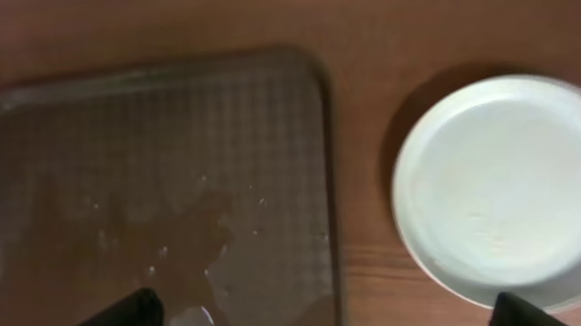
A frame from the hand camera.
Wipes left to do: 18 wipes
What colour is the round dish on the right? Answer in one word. White
What's the camera's distance to point (232, 122) (inches)? Roughly is fine. Digits only. 16
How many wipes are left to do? There are 18 wipes left to do.
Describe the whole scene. A dark brown tray with a wet-looking, spotted surface lies on the left of a brown wooden surface. A white round plate or shallow bowl sits to its right, partly cut off by the edge of the photo. Dark, blurry shapes that are probably the gripper's fingers show at the bottom.
Of the plates at (525, 191) and point (201, 181), which lies nearer to the camera? plates at (525, 191)
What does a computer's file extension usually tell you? It usually tells you what type of file it is.
Tell me how far it is between point (201, 181) and the plates at (525, 191). Measure in inches. Roughly is fine. Digits only. 12
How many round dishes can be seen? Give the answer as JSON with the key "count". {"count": 1}
is point (503, 180) nearer to camera compared to point (152, 123) Yes.
